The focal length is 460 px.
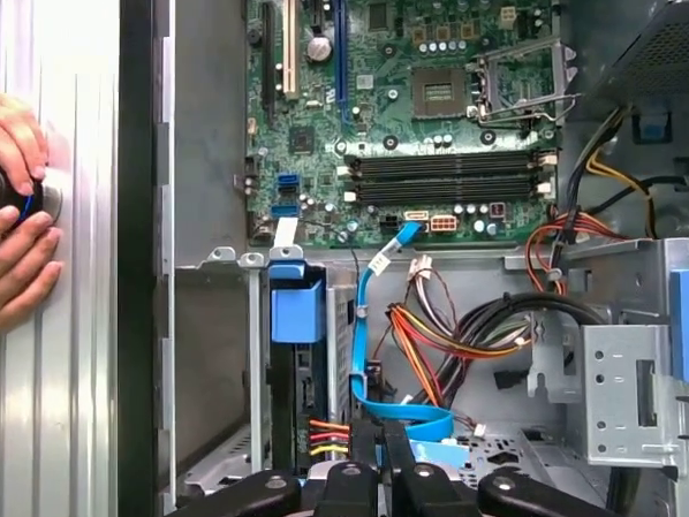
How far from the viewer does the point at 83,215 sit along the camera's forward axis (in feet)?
1.401

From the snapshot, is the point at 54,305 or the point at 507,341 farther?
the point at 54,305

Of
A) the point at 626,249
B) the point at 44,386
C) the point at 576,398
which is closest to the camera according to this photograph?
the point at 626,249

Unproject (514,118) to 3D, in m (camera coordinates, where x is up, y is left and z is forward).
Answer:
(0.104, -0.126, 0.335)

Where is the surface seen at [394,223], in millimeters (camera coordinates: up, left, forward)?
(26, -39, 351)

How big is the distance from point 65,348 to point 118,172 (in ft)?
0.909

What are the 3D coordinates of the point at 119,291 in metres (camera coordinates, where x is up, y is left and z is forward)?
(-0.016, 0.111, 0.224)

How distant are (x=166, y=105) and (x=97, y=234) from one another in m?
0.245

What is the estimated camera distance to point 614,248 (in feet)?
0.752

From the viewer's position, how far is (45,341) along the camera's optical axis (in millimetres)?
426

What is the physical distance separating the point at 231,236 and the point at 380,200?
12.0 centimetres

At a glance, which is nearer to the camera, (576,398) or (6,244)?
(576,398)

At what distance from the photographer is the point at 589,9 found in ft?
0.970

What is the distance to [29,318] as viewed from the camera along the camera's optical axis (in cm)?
43.0

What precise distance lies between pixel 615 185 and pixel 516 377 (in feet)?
0.536

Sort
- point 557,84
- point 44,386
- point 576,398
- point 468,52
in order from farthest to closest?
point 44,386, point 468,52, point 557,84, point 576,398

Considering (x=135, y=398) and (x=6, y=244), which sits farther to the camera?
(x=6, y=244)

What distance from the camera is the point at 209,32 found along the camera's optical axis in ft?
1.067

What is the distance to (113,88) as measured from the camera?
16.82 inches

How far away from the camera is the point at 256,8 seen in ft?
1.266

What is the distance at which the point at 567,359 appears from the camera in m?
0.294

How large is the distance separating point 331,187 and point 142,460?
0.764 feet

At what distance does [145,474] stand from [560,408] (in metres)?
0.290
